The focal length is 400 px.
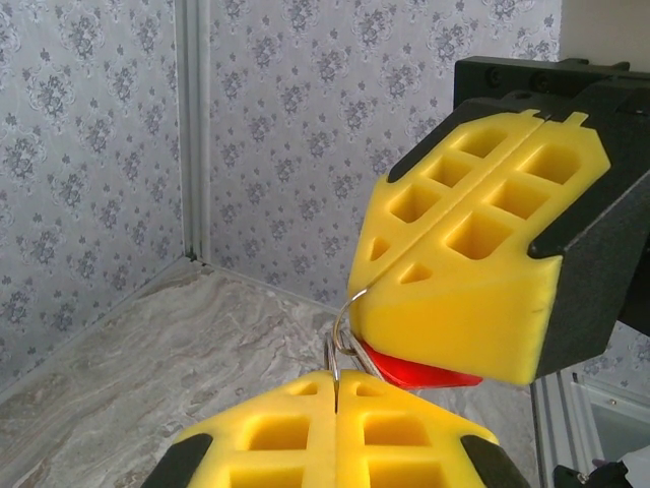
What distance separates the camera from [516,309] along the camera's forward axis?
0.076m

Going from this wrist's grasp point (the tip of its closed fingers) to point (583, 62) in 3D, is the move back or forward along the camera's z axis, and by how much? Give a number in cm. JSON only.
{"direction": "forward", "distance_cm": 2.1}

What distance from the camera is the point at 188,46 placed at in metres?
0.671

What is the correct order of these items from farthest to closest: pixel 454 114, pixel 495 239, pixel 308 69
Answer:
pixel 308 69 → pixel 454 114 → pixel 495 239

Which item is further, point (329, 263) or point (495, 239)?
point (329, 263)

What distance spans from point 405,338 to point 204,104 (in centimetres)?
74.4

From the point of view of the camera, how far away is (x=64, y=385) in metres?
0.555

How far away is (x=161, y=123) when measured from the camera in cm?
69.4

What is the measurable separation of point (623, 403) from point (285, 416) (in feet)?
2.749

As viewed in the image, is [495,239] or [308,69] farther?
[308,69]

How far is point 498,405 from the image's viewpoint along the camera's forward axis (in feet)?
2.119

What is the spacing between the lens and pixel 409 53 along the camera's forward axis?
1.926ft

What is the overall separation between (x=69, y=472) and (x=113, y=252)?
0.336 metres

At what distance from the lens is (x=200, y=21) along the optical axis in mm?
657

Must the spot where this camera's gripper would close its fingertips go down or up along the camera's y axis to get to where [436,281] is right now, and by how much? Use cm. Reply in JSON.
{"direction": "up", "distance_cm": 2.8}

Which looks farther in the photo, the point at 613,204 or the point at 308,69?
the point at 308,69

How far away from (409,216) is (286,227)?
0.716m

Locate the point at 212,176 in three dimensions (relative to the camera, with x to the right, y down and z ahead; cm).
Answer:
(-23.7, -13.8, 80.7)

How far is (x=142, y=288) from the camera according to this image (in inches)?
29.85

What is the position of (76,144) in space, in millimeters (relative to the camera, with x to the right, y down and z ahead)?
(-351, -138, 547)

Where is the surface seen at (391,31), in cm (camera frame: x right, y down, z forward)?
(9.0, -31.3, 58.1)

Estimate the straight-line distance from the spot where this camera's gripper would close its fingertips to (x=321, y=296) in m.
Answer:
0.771

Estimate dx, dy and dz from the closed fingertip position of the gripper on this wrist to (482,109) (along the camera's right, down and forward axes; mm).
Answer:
(39, -71, 13)

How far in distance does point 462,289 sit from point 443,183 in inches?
1.37

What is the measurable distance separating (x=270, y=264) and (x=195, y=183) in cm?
22.9

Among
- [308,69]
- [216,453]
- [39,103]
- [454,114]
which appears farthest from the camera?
[308,69]

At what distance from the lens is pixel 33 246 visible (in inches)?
20.85
